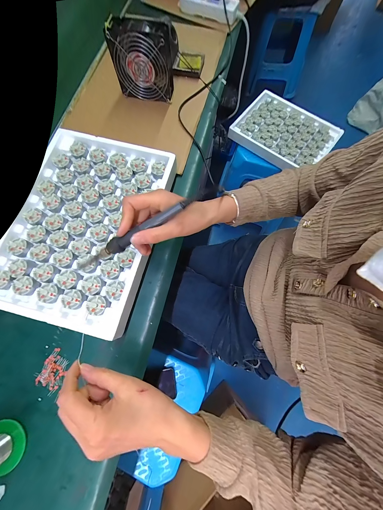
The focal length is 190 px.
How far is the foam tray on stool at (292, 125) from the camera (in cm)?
72.2
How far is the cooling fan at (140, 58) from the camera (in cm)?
40.6
